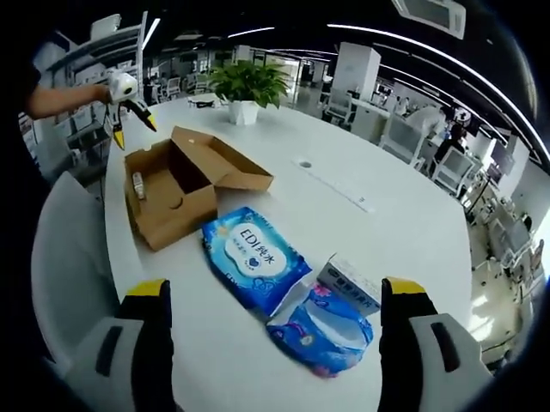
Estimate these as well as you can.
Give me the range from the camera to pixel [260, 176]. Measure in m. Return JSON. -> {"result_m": 0.382}
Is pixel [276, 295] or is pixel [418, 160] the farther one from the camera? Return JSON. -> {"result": "pixel [418, 160]"}
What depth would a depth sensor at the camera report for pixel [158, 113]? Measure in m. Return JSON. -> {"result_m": 1.004}
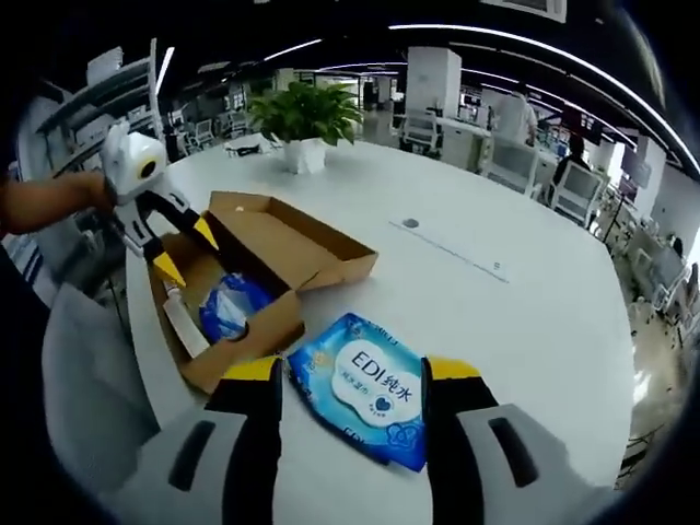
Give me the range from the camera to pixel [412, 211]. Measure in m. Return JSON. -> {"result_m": 0.550}
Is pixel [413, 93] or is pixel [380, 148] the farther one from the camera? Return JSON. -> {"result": "pixel [413, 93]"}
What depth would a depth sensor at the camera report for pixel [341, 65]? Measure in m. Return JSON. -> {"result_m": 4.862}
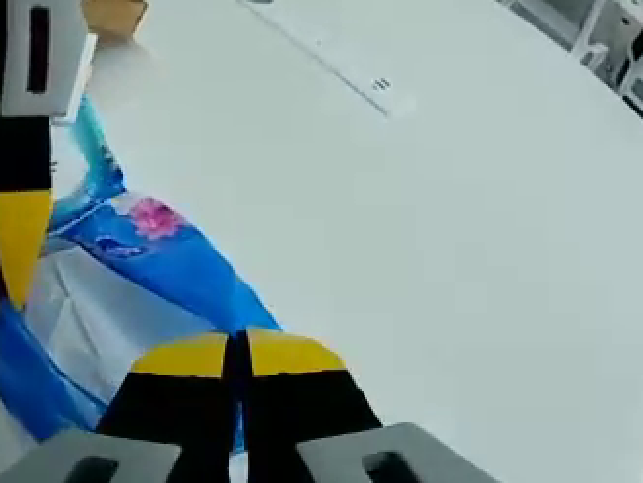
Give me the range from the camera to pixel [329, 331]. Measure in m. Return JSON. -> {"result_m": 0.258}
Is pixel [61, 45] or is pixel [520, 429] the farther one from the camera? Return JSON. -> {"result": "pixel [520, 429]"}
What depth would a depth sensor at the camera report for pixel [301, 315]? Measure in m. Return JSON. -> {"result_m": 0.258}
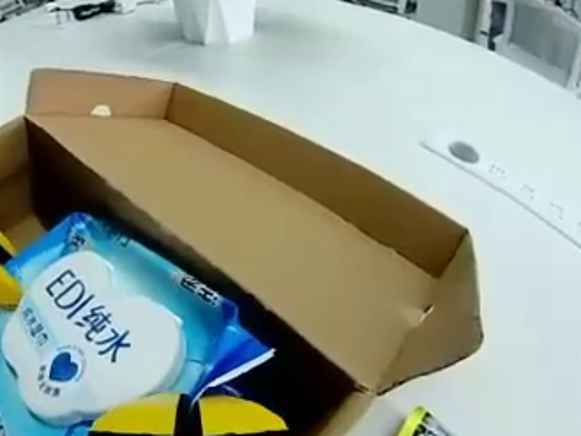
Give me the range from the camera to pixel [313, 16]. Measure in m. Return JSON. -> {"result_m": 0.767}
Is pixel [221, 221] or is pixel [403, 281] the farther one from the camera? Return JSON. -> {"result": "pixel [403, 281]"}
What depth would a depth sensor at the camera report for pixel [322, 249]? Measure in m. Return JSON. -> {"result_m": 0.203}
